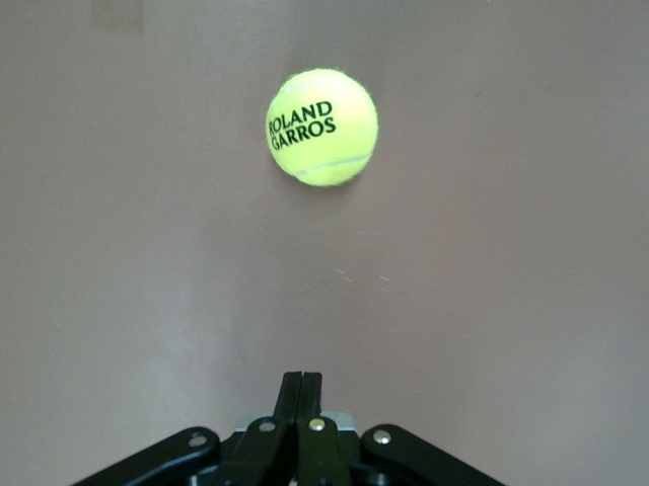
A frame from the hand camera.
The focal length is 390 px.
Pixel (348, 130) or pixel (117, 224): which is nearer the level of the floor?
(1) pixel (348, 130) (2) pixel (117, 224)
2
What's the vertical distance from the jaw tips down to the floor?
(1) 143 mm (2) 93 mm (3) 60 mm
1
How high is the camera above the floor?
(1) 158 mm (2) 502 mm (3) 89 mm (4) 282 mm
4
